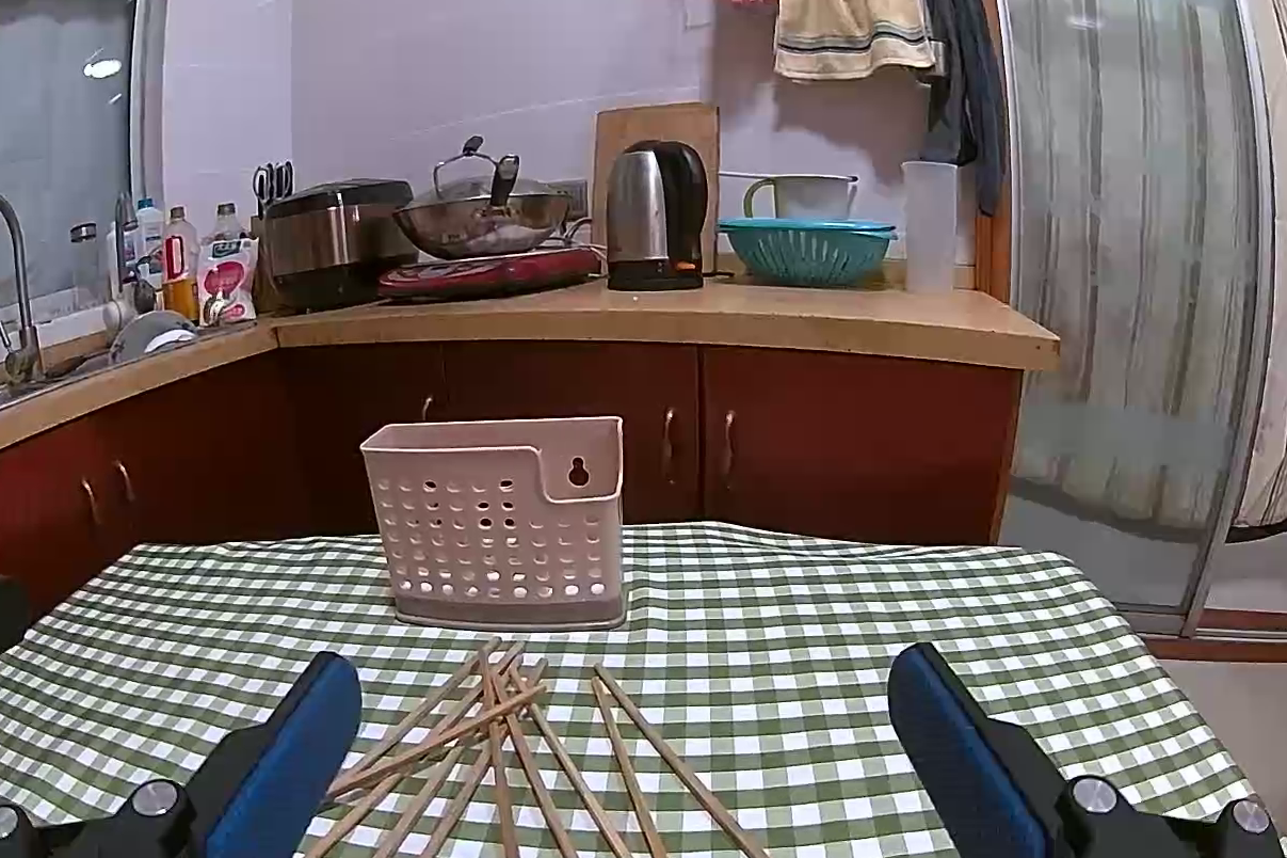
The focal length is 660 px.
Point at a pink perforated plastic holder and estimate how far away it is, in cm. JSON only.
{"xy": [500, 520], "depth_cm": 44.6}
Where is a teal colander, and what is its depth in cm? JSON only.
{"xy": [785, 250], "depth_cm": 93.1}
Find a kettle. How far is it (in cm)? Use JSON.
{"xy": [655, 192], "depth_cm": 89.4}
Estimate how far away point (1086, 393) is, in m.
1.24
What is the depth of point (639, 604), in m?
0.50
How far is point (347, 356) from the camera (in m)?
0.94
